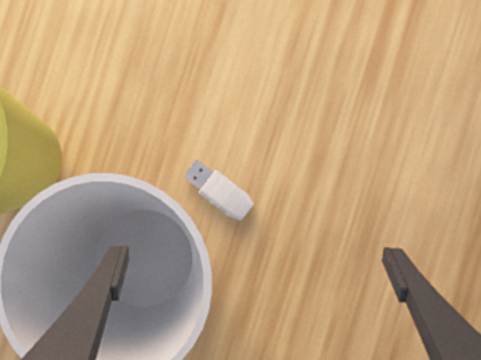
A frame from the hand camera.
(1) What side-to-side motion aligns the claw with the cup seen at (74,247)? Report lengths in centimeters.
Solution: Approximately 8 centimeters left.
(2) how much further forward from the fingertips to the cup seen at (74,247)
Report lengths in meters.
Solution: Approx. 0.09 meters.
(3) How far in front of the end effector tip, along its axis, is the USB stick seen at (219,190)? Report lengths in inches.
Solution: The USB stick seen at (219,190): 5 inches.
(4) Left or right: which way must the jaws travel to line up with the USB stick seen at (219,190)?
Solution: Should be left.
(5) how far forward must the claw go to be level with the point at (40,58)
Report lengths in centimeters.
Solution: 17 centimeters along the approach axis.
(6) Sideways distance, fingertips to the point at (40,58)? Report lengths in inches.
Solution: From here, 4 inches left.
